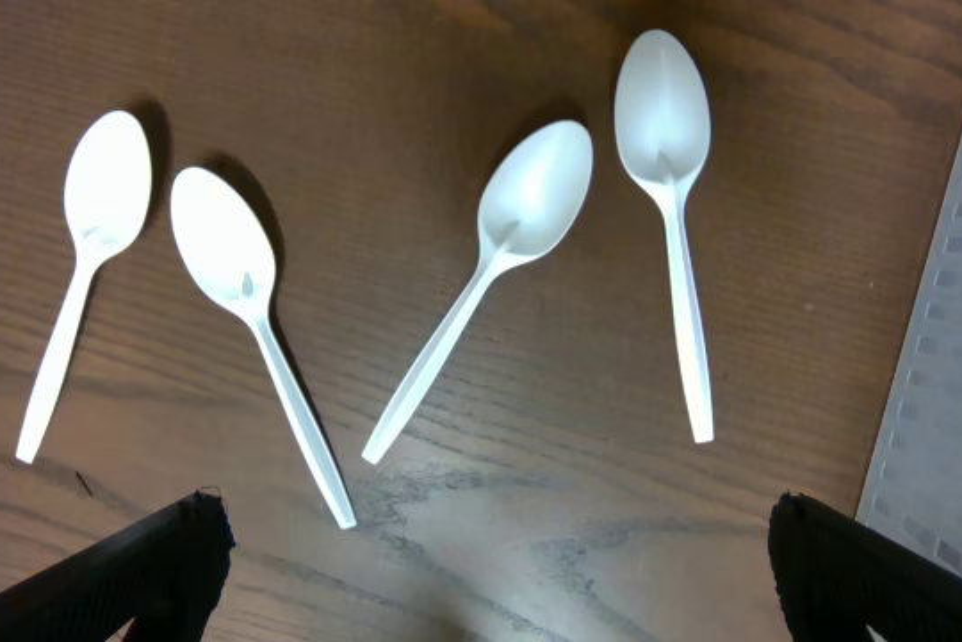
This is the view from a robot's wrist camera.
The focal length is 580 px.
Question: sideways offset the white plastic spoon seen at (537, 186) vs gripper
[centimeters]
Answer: Right: 1.9 centimeters.

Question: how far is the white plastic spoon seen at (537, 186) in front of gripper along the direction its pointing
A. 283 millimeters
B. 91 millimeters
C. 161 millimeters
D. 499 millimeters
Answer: C

